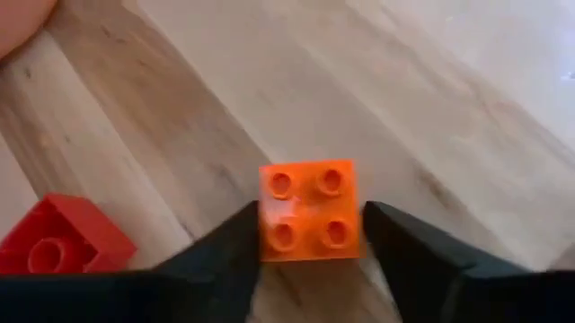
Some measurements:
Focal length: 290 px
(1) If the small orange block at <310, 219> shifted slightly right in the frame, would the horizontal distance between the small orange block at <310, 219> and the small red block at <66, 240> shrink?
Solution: No
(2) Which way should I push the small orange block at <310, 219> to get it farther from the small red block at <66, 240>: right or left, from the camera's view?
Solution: Right
